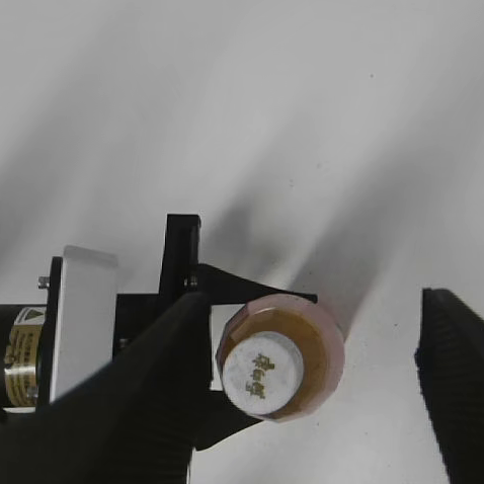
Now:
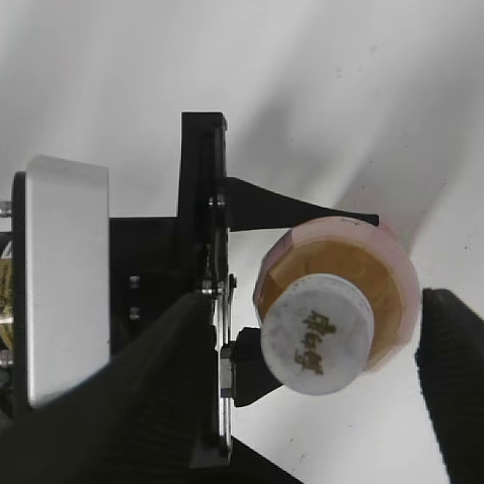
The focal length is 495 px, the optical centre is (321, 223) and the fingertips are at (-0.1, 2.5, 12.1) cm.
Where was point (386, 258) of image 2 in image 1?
[316, 324]
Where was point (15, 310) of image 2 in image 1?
[42, 357]
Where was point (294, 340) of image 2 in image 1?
[245, 374]
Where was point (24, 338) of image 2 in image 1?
[50, 376]
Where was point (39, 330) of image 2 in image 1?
[62, 369]
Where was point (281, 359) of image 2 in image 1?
[237, 388]
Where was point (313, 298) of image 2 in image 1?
[260, 345]
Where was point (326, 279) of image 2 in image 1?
[270, 334]
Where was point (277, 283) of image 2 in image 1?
[235, 340]
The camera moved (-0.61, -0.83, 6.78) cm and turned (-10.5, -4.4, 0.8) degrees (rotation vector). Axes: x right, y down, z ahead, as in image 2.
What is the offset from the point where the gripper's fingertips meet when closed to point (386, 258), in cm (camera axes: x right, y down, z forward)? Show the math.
Same point in image 1: (316, 324)
Lens distortion: small
Corrected for the turn = (316, 324) rotated by (10.5, 4.4, -0.8) degrees = (355, 232)
Disparity in x = 355 - 386 = -31 px
Pixels from centre = 355 - 321 = 34 px
Depth = (focal length * move right - pixels from centre * move ahead) / disparity = (495 * (-0.61) - 34 * 6.78) / (-31) = (-301.95 - 230.52) / (-31) = -532.47 / (-31) = 17.2 cm
Right of the camera = (x - centre x) * depth / focal length = (386 - 321) * 17.2 / 495 = 2.3 cm
Down from the camera = (y - centre y) * depth / focal length = (258 - 223) * 17.2 / 495 = 1.2 cm
From the fingertips = (right, down, depth) - fingertips = (2.3, 1.2, 17.2) - (-0.1, 2.5, 12.1) = (2.4, -1.3, 5.1) cm
Between the fingers? no
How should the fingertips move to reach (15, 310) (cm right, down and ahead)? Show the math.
Same point in image 1: (42, 357)
Lens distortion: small
Corrected for the turn = (42, 357) rotated by (10.5, 4.4, -0.8) degrees = (99, 263)
Disparity in x = 99 - 15 = 84 px
Pixels from centre = 99 - 321 = -222 px
Depth = (focal length * move right - pixels from centre * move ahead) / disparity = (495 * (-0.61) - (-222) * 6.78) / 84 = (-301.95 - (-1505.16)) / 84 = 1203.21 / 84 = 14.3 cm
Right of the camera = (x - centre x) * depth / focal length = (15 - 321) * 14.3 / 495 = -8.8 cm
Down from the camera = (y - centre y) * depth / focal length = (310 - 223) * 14.3 / 495 = 2.5 cm
From the fingertips = (right, down, depth) - fingertips = (-8.8, 2.5, 14.3) - (-0.1, 2.5, 12.1) = (-8.7, 0.0, 2.2) cm
Between the fingers? no
